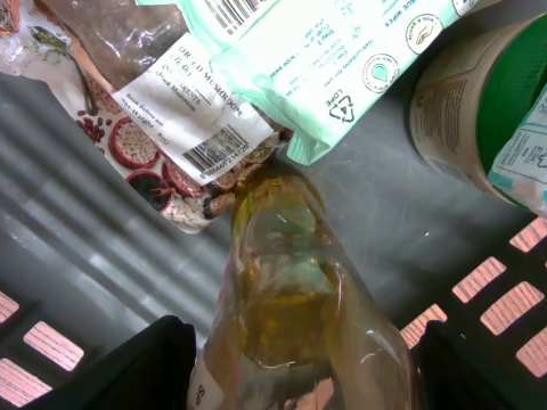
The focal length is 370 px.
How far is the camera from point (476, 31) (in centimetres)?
16.0

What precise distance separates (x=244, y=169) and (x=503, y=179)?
10.3cm

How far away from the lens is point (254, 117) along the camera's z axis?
0.14 metres

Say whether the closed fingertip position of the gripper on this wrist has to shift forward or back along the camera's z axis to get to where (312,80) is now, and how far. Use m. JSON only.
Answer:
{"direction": "forward", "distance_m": 0.025}

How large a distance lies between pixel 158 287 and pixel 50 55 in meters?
0.12

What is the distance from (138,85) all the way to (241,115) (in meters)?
0.04

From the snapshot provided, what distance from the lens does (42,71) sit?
5.09 inches

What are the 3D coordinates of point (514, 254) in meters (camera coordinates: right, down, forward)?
(0.113, 0.023, 0.165)

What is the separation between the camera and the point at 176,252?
0.627ft

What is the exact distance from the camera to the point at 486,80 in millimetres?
111

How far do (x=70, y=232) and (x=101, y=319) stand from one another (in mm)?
47

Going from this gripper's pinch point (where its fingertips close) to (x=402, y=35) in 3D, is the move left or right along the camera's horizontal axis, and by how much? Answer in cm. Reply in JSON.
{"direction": "right", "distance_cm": 3.6}

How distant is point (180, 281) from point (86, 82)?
10.4 centimetres

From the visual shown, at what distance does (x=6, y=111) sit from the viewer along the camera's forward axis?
17.0 centimetres

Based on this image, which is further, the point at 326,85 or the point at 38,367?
the point at 38,367

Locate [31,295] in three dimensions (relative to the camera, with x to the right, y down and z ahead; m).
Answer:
(-0.112, 0.042, 0.180)

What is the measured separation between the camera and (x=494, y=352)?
0.14 metres

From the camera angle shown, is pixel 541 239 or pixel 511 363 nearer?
pixel 511 363

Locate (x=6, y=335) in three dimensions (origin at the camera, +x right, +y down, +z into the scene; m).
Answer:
(-0.110, 0.054, 0.161)

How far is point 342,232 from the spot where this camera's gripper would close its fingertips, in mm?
101

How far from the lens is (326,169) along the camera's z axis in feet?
0.59

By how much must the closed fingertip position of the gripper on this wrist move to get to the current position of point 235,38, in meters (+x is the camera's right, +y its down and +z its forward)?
(-0.018, -0.085, 0.019)

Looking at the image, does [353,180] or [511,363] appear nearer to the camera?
[511,363]

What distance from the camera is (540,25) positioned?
0.10 metres

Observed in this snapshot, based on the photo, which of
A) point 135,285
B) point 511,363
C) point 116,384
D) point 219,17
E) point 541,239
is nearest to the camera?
point 116,384

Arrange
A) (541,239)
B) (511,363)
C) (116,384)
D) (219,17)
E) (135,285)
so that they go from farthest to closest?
(135,285)
(541,239)
(511,363)
(219,17)
(116,384)

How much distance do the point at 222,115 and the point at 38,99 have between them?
0.09 metres
